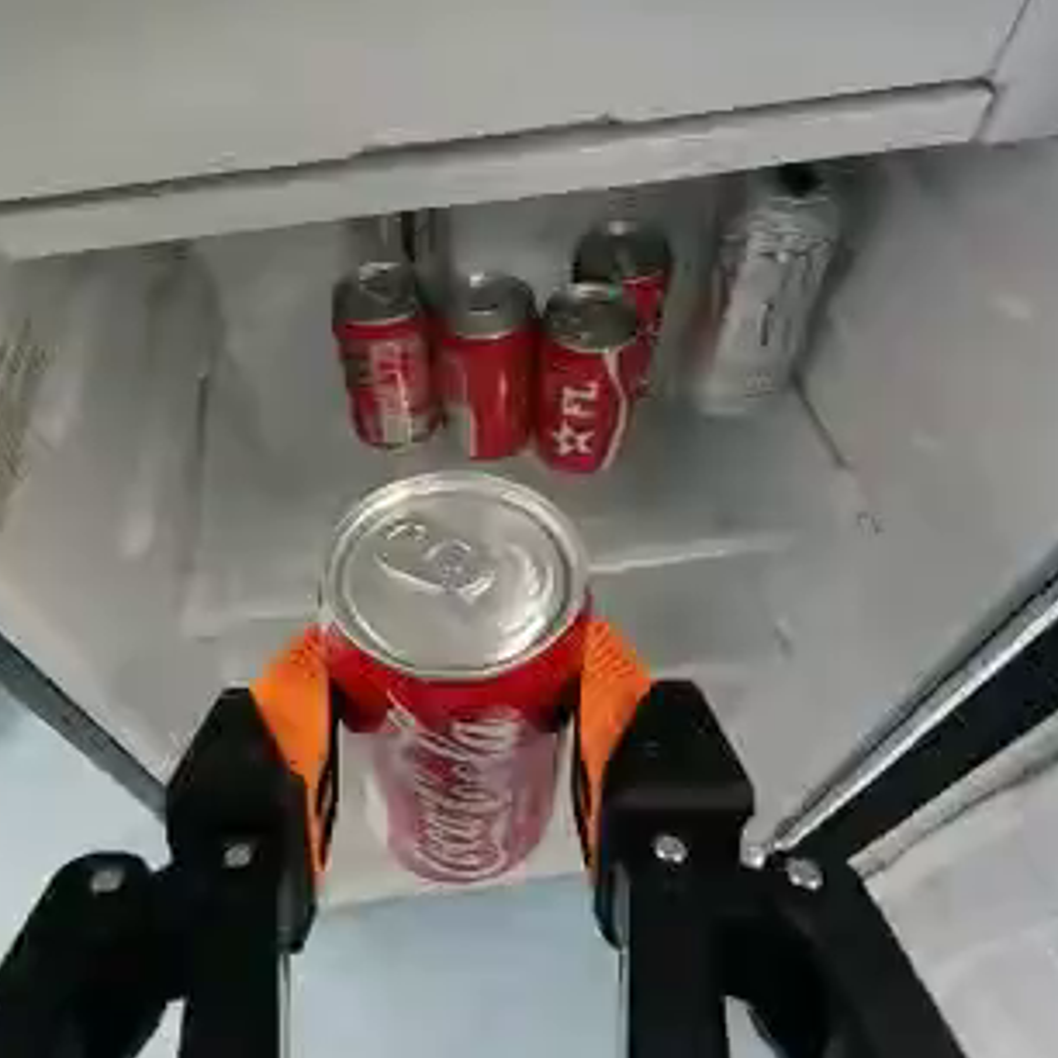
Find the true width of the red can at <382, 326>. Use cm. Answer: About 4.8 cm.
